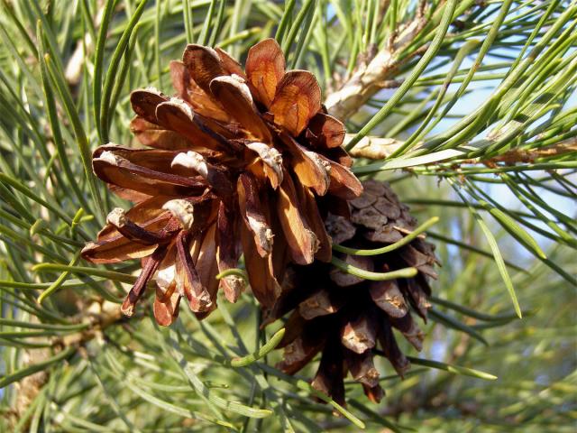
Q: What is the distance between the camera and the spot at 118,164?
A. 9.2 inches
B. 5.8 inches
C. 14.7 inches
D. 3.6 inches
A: B.
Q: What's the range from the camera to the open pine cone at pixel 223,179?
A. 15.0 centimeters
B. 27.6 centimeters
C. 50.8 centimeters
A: A.
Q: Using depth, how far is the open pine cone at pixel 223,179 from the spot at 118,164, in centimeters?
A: 1.7 centimeters
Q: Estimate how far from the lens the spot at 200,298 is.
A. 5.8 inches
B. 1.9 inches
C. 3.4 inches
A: A.
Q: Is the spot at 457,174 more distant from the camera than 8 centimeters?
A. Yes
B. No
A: A.
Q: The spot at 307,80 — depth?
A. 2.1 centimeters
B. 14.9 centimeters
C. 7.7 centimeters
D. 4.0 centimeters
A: B.
